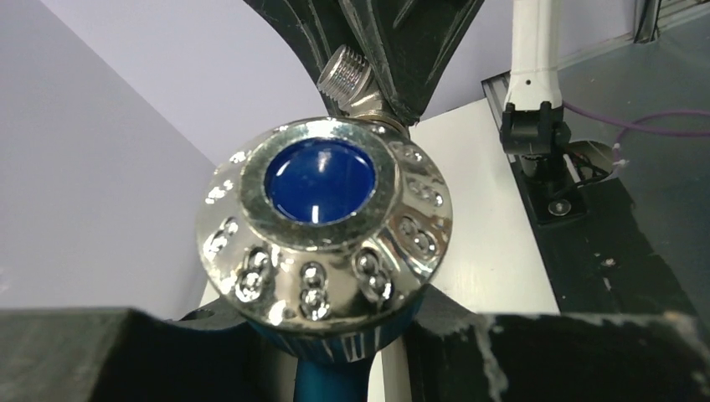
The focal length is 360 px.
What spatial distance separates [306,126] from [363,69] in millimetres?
80

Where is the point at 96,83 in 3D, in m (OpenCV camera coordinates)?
(-0.552, -0.255, 0.753)

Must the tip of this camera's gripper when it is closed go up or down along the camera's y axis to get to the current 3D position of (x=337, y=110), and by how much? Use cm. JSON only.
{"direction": "up", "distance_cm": 5.4}

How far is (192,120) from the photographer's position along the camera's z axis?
2.965ft

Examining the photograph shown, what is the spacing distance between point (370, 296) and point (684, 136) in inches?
26.89

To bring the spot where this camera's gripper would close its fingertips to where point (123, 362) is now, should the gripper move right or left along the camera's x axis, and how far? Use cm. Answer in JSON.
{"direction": "left", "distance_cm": 1.6}

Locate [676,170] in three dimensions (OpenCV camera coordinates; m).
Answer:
(0.445, -0.049, 0.504)

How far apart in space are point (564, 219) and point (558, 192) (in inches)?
1.90

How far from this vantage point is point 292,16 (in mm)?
174

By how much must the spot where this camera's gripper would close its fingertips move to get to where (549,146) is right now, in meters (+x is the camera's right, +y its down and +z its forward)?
(0.265, -0.097, 0.347)

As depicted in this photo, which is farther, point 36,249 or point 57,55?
point 57,55

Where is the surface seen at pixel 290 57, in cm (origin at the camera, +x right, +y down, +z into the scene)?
(-15.0, -31.7, 77.7)

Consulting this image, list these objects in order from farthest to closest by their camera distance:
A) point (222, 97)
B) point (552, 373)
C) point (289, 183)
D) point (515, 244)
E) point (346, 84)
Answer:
1. point (222, 97)
2. point (515, 244)
3. point (346, 84)
4. point (289, 183)
5. point (552, 373)

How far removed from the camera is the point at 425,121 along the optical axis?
2.703 feet

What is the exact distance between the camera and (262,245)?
2.27 inches

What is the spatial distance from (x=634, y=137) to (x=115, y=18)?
3.207 feet

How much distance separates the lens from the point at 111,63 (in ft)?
2.611

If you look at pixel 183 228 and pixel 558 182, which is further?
pixel 183 228

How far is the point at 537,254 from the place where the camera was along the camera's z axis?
1.726 feet

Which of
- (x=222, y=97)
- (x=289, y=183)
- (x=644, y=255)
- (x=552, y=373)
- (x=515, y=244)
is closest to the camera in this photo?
(x=552, y=373)

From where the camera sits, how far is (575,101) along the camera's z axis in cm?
66.0

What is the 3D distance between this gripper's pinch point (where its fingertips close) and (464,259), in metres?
0.462

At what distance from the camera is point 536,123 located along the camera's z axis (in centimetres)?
48.5

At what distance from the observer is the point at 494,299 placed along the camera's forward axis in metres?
0.514

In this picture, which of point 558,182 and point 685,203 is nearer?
point 685,203

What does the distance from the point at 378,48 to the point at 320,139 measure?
0.253ft

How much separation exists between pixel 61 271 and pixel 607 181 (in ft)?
2.921
